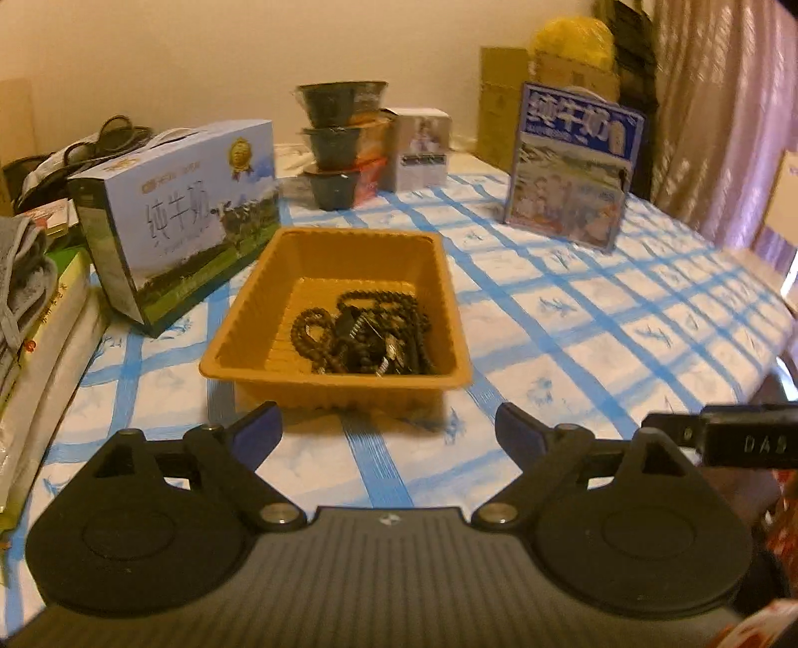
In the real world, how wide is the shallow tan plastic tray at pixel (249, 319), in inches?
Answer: 8.4in, roughly.
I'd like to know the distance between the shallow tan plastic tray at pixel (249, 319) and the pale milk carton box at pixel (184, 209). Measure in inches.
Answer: It comes to 6.7in.
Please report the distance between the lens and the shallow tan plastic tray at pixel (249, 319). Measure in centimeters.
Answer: 34.1cm from the camera.
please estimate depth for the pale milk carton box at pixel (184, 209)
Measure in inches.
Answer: 14.8in, roughly.
